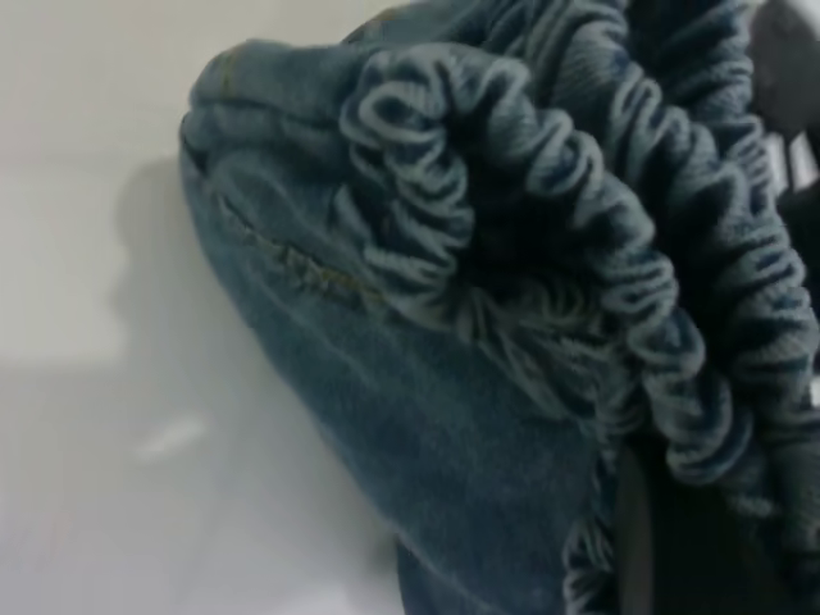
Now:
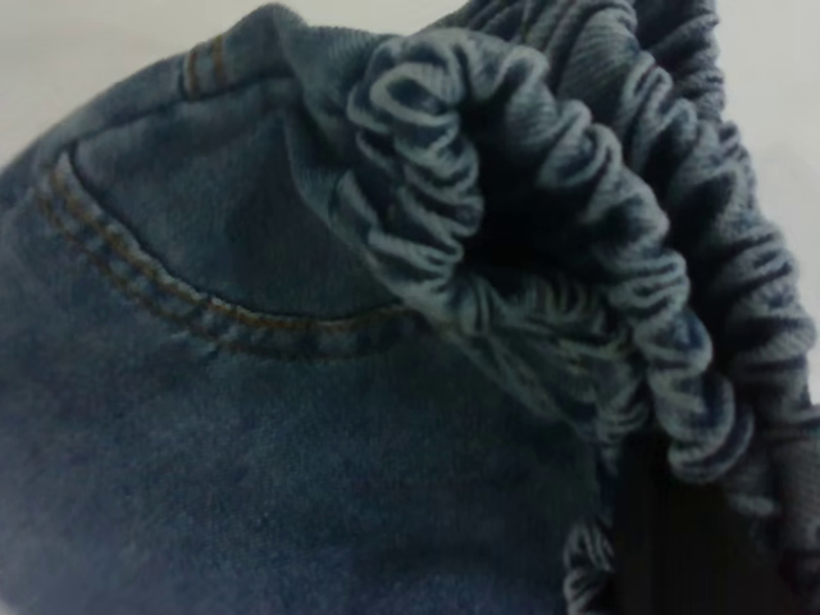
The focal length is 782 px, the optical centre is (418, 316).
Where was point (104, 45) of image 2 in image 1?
out of view
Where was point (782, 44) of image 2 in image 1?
out of view
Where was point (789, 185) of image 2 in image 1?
out of view
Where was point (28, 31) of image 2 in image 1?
out of view
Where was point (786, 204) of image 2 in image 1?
out of view
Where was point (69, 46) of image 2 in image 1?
out of view
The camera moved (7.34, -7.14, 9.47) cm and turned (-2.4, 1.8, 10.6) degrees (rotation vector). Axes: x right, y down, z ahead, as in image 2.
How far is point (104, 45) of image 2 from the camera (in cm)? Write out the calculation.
Match in image 1: out of view, so can't triangulate
Depth ≈ 29.0 cm
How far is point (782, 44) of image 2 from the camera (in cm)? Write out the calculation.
Match in image 1: out of view, so can't triangulate
Depth ≈ 46.3 cm
